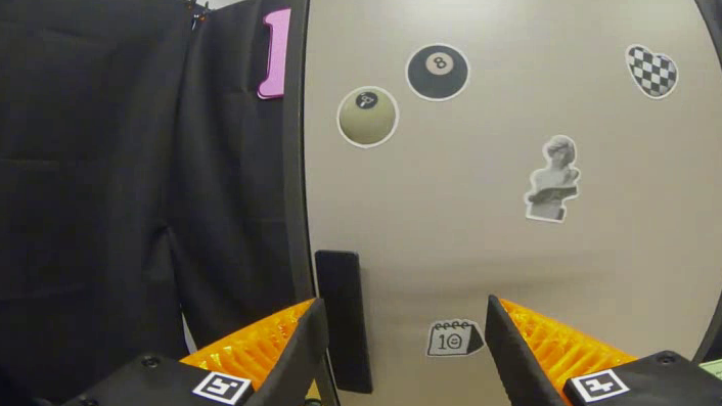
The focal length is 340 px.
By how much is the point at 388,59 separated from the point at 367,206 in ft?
0.397

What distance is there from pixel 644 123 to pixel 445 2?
18.1 cm

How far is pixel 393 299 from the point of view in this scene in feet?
0.777

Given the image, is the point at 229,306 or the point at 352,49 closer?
the point at 352,49

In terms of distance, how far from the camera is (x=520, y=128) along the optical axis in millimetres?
192

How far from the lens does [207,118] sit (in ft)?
3.035

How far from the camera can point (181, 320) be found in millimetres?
803

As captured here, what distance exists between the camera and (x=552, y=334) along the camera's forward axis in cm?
10.1

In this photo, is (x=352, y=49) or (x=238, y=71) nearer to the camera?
(x=352, y=49)

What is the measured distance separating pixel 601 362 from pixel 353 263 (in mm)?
158

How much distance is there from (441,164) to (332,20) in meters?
0.155

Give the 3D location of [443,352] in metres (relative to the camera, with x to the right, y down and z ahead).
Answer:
(0.061, 0.139, 0.233)

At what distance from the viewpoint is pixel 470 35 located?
19.2 centimetres

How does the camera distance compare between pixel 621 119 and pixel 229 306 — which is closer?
pixel 621 119

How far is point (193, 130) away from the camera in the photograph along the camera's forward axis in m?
0.915

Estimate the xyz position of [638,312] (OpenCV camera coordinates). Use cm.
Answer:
(21.5, 11.1, 17.8)

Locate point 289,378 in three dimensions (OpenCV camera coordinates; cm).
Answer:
(-2.7, 7.1, 9.9)

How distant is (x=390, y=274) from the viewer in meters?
0.234

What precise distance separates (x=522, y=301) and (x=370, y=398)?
17.9cm

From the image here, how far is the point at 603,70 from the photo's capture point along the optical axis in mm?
164

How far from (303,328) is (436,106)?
0.173m
